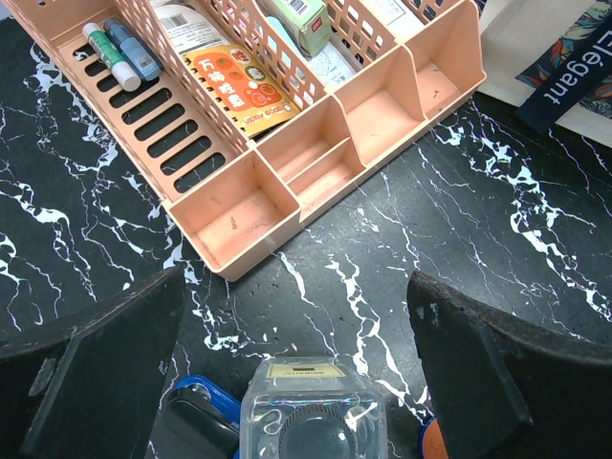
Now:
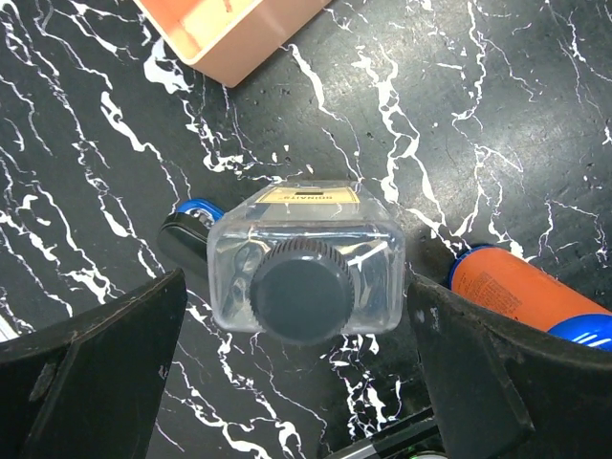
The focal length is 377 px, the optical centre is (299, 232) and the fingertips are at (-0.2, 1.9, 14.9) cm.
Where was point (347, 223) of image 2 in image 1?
[343, 392]
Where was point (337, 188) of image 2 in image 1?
[321, 364]
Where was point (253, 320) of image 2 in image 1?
out of view
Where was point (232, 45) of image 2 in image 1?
[244, 257]
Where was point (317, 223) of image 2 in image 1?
[322, 392]
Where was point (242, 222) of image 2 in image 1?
[268, 392]
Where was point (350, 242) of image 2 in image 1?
[347, 406]
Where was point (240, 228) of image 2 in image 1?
[267, 397]
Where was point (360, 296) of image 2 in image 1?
[359, 449]
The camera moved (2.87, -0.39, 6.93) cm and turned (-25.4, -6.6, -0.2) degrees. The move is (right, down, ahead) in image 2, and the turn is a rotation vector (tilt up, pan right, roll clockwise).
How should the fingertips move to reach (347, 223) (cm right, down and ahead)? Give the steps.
Same point in image 1: (343, 392)
Lens distortion: small
With the camera's turn undone = (343, 392) rotated by (25.4, 6.6, 0.2) degrees = (383, 217)
Disparity in x = 383 - 347 = 36 px
Pixels from centre = 383 - 299 = 84 px
Depth = (focal length * move right - pixels from centre * move ahead) / disparity = (377 * 2.87 - 84 * 6.93) / 36 = (1081.99 - 582.12) / 36 = 499.87 / 36 = 13.9 cm
Right of the camera = (x - centre x) * depth / focal length = (347 - 299) * 13.9 / 377 = 1.8 cm
Down from the camera = (y - centre y) * depth / focal length = (223 - 232) * 13.9 / 377 = -0.3 cm
Offset = (right, down, depth) - fingertips = (1.8, -0.3, 13.9) - (-0.2, 1.9, 14.9) = (2.0, -2.2, -1.0) cm
Between the fingers? no
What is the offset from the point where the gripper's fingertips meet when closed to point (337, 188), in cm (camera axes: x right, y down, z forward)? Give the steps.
Same point in image 1: (321, 364)
Lens distortion: small
With the camera's turn undone = (321, 364) rotated by (25.4, 6.6, 0.2) degrees = (363, 192)
Disparity in x = 363 - 337 = 26 px
Pixels from centre = 363 - 299 = 64 px
Depth = (focal length * move right - pixels from centre * move ahead) / disparity = (377 * 2.87 - 64 * 6.93) / 26 = (1081.99 - 443.52) / 26 = 638.47 / 26 = 24.6 cm
Right of the camera = (x - centre x) * depth / focal length = (337 - 299) * 24.6 / 377 = 2.5 cm
Down from the camera = (y - centre y) * depth / focal length = (188 - 232) * 24.6 / 377 = -2.9 cm
Offset = (right, down, depth) - fingertips = (2.5, -2.9, 24.6) - (-0.2, 1.9, 14.9) = (2.7, -4.8, 9.7) cm
Between the fingers? no
